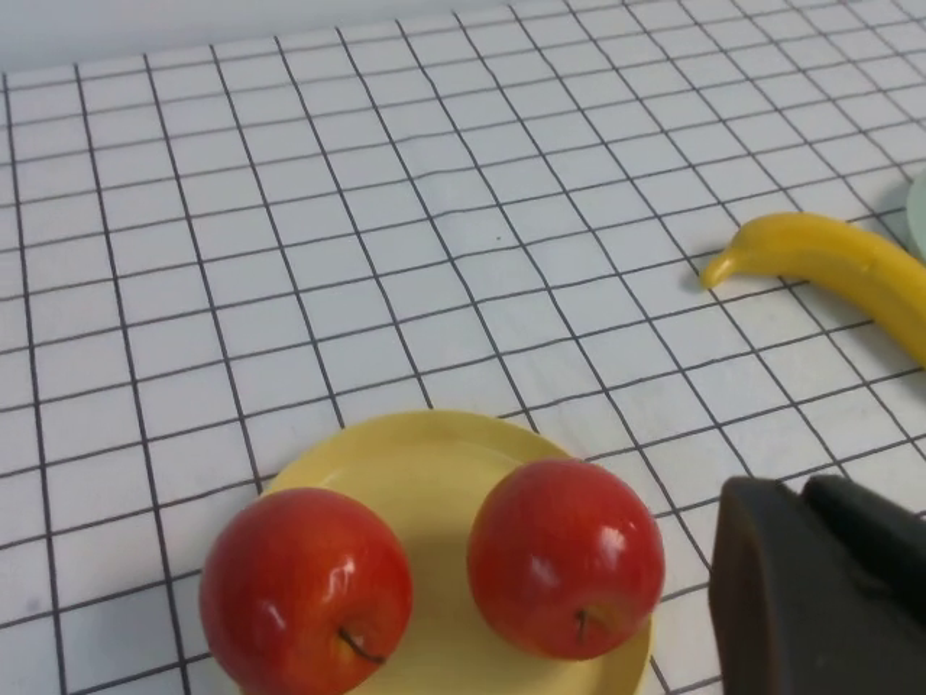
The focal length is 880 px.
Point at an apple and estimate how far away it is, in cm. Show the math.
Pixel: (307, 575)
Opposite edges: (200, 591), (411, 591)
Span in pixels = 411 - 200 = 211 px
Physical span ~ 7.9 cm
Distance = focal length * physical span / span in pixels = 880 * 7.9 / 211 = 32.9 cm
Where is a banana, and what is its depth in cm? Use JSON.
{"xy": [828, 252], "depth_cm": 51.6}
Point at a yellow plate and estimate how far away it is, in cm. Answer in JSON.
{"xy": [423, 469], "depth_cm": 44.1}
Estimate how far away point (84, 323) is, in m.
0.49
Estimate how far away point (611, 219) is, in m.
0.58
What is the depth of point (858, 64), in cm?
71.0
